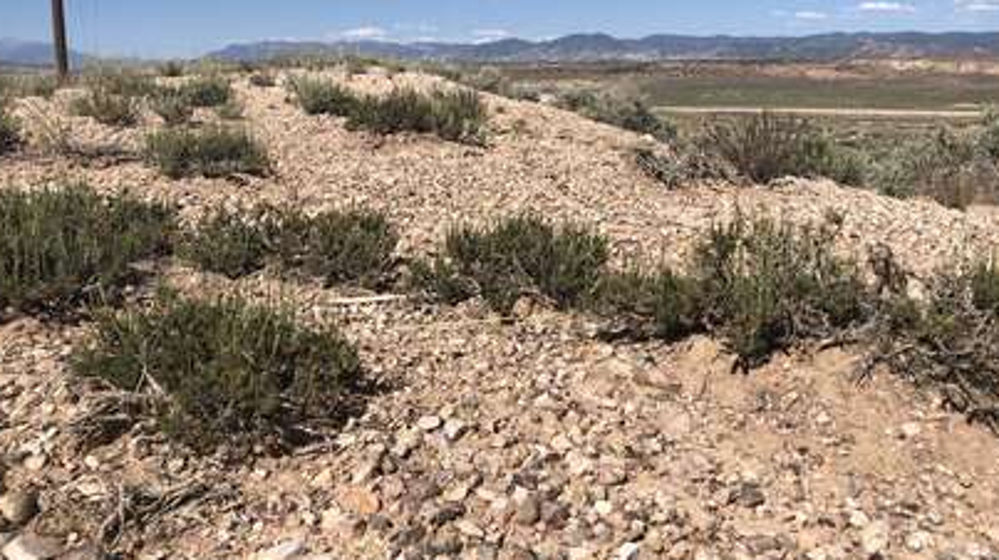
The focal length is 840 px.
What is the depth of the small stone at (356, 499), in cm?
284.8
